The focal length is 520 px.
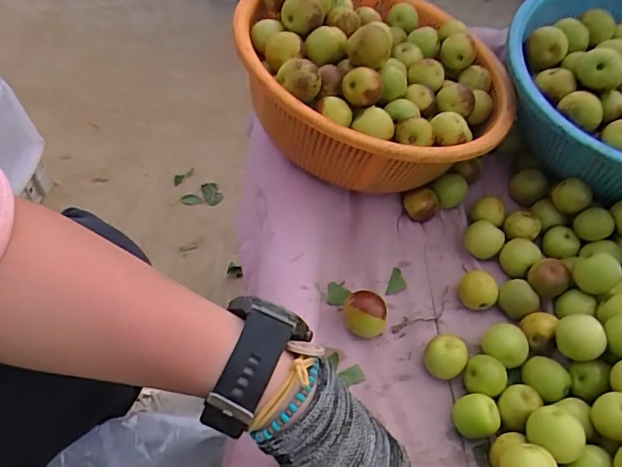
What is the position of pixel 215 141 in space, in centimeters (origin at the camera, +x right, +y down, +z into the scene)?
(-19.3, -18.6, 105.2)

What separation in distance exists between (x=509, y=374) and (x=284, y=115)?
26.5 centimetres

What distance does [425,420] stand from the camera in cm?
38.1

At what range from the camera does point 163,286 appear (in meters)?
0.27

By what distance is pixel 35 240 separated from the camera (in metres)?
0.27

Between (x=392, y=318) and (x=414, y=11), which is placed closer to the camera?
(x=392, y=318)

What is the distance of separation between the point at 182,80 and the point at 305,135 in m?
0.89

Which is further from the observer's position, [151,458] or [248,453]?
[151,458]

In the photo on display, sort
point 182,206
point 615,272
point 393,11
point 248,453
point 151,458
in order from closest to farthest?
point 248,453
point 615,272
point 151,458
point 393,11
point 182,206

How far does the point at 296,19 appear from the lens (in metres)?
0.44

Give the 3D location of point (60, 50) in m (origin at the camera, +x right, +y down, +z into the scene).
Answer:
(-0.598, -0.435, 1.235)

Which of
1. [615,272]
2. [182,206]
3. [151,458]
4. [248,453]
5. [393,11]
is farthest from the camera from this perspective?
[182,206]

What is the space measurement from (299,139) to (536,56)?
23.1cm

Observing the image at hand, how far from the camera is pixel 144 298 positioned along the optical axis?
0.26m

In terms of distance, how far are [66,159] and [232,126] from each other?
1.163 ft

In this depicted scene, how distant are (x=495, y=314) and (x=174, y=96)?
88.3 centimetres

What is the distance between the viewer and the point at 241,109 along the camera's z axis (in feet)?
3.56

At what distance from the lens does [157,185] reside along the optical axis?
3.425 ft

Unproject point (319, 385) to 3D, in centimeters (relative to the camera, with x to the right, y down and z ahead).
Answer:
(0.4, 7.4, 25.2)

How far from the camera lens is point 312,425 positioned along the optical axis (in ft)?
0.79

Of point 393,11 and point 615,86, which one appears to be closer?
point 615,86

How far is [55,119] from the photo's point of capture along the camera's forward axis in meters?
1.21

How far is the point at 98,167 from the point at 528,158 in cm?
86.9
